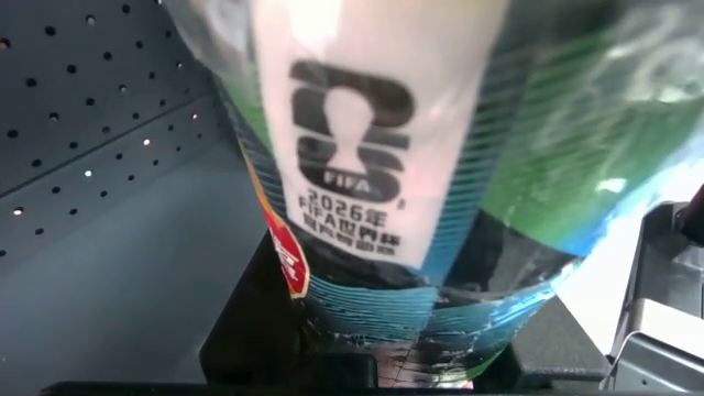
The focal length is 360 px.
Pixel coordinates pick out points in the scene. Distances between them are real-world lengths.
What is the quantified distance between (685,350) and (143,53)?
0.55m

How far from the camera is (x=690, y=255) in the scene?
1.380ft

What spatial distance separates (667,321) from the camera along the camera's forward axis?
36.9 cm

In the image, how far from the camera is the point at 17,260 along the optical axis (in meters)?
0.24

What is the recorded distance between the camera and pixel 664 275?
1.355 ft

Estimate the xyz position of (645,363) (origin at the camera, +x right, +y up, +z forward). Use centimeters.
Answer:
(30.0, -16.4, 36.3)

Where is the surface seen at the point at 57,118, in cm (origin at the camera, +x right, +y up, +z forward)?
(-19.2, 5.5, 23.2)

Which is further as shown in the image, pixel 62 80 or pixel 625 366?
pixel 625 366

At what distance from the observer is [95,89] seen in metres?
0.24

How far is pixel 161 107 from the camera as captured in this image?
287 millimetres

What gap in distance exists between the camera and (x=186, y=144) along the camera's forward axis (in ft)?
1.05

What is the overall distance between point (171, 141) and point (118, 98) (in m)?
0.06

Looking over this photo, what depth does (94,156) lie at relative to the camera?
0.850 ft

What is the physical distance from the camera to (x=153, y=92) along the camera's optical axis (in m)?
0.28

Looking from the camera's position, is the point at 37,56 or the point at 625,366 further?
the point at 625,366

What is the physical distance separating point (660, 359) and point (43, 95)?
0.56 meters

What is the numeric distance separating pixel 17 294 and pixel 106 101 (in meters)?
0.14

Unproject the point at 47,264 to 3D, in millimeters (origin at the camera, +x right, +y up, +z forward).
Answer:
(-215, -44, 252)

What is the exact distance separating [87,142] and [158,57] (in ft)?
0.27

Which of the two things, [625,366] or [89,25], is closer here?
[89,25]

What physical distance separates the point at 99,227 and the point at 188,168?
0.279 ft
